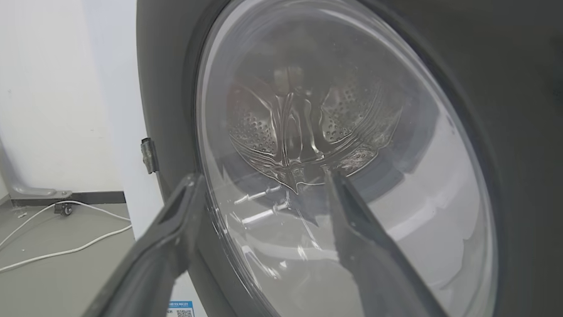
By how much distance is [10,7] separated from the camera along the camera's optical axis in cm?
84.0

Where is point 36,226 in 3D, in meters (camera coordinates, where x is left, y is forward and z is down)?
(0.845, 1.016, 0.234)

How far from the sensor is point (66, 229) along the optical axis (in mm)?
997

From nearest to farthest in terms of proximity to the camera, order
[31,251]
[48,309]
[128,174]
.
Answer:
[128,174] < [48,309] < [31,251]

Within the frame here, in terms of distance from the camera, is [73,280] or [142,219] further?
[73,280]

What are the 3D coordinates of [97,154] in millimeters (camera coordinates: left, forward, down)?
(639, 1050, -15)

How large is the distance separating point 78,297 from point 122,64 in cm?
66.9

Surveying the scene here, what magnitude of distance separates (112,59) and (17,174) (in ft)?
3.340

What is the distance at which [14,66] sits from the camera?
0.911 m

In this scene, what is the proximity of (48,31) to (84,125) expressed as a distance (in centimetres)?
30.0

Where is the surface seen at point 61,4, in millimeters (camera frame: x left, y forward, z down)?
(627, 847, -441)

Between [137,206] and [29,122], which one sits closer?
[137,206]

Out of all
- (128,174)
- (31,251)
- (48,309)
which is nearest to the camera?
(128,174)

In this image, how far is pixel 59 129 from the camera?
100.6 cm

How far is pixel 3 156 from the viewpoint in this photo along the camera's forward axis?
3.339 feet

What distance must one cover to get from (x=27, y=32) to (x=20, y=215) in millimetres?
645

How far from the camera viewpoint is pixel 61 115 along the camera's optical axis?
3.227 ft

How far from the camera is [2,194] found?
3.384 feet

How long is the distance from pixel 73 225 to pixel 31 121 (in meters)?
0.375

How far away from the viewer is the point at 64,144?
1.028 meters

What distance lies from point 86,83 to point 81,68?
1.82 inches

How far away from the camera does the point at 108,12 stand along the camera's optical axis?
361 mm
